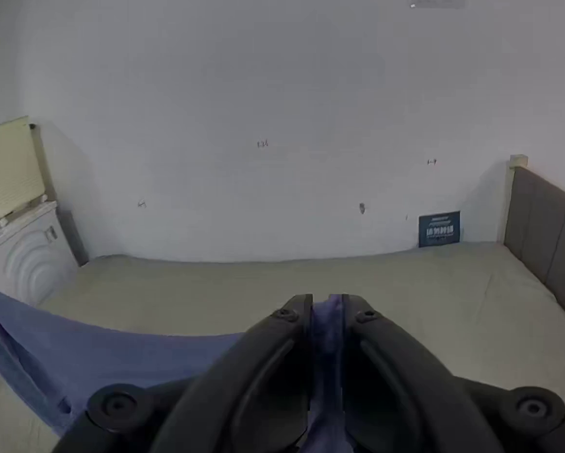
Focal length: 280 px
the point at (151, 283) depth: 1099 millimetres
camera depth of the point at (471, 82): 700 millimetres
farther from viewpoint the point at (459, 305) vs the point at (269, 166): the point at (269, 166)
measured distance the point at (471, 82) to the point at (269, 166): 798 millimetres
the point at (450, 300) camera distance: 710 millimetres
